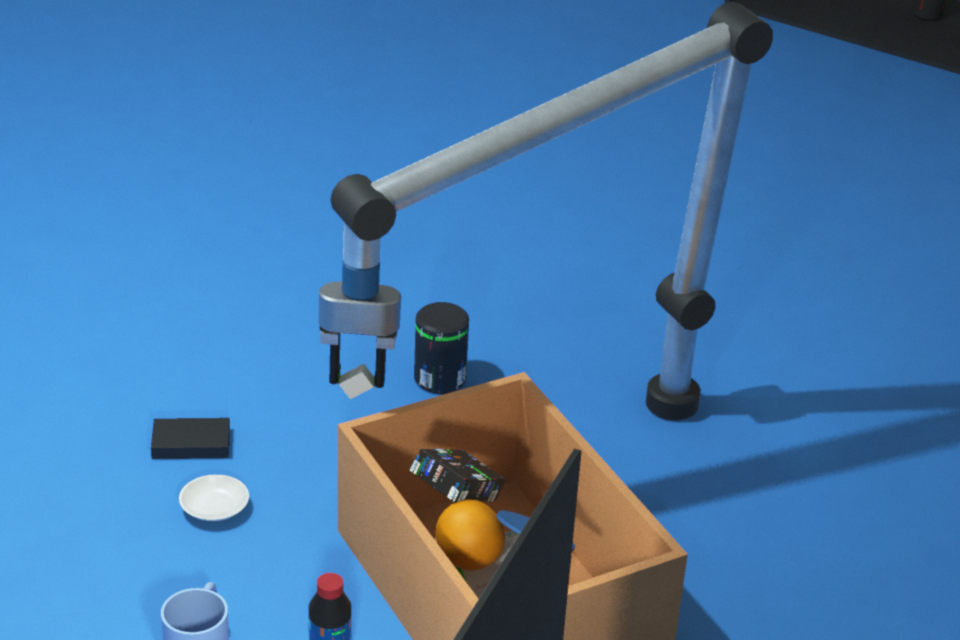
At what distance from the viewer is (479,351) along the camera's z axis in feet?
8.86

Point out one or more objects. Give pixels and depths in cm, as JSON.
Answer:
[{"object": "block", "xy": [356, 381], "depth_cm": 229.0}, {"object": "box", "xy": [190, 438], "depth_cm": 247.2}]

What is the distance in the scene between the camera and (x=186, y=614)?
2168mm

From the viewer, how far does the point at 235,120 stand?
3.23m

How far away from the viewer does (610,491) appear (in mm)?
2211

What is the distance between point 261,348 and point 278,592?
51.0 centimetres

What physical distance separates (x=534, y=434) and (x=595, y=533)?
6.40 inches

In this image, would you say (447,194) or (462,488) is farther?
(447,194)

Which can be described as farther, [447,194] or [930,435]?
[447,194]

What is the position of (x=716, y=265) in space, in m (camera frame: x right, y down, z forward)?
(0.370, -0.085, 2.918)

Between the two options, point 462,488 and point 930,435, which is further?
point 930,435

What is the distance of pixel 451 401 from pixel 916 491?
648 millimetres

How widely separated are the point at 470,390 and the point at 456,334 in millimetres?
231

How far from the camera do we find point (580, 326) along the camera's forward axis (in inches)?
108.79

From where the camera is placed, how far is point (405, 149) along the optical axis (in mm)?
3175

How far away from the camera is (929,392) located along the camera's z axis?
266.7cm

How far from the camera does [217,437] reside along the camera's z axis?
2477 millimetres

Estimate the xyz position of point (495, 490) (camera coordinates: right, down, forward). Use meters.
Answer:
(0.019, 0.204, 2.232)
